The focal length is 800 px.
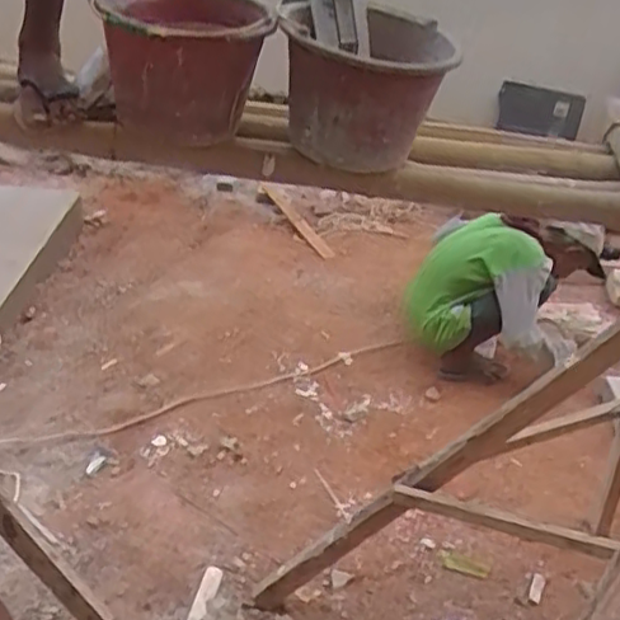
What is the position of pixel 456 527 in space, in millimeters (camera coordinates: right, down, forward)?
(416, 618, 2260)

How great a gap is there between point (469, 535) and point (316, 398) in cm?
78.9

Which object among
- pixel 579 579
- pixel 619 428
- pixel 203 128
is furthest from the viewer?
pixel 619 428

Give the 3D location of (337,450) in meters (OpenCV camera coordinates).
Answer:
(0.088, 0.452, 2.562)

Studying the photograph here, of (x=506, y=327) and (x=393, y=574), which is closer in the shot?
(x=393, y=574)

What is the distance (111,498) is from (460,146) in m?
1.569

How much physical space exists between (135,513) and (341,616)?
697 mm

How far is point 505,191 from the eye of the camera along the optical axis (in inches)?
52.52

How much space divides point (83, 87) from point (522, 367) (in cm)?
190.4

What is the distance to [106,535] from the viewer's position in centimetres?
226.9

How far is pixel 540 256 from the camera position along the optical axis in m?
2.802

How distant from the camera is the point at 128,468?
8.289ft

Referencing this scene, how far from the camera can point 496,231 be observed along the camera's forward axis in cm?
257.3

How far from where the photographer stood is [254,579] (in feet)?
6.912

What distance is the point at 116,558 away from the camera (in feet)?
7.174

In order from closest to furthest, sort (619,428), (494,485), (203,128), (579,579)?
(203,128) < (579,579) < (619,428) < (494,485)

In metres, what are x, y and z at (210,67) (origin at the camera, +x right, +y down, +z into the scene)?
(-0.151, -0.365, 1.201)

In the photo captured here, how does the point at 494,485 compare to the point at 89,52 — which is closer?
the point at 89,52

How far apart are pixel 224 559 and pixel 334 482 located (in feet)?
1.495

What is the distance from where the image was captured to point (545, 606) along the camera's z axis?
2.059m

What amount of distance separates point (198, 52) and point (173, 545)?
4.921 feet

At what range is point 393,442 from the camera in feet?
8.643
